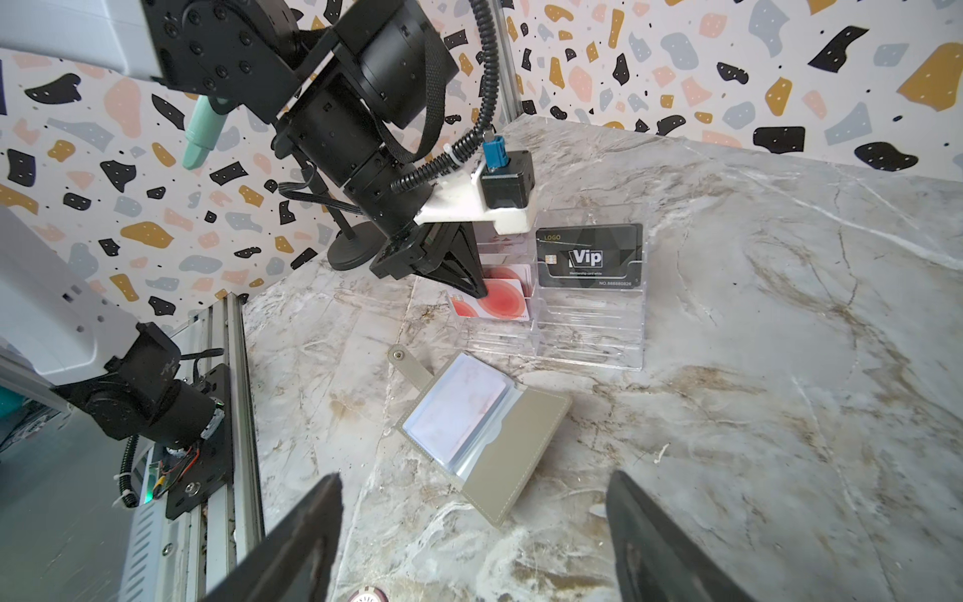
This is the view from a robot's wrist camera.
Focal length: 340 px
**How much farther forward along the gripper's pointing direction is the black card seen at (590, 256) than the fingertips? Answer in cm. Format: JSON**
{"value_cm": 23.6}

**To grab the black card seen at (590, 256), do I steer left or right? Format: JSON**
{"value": "right"}

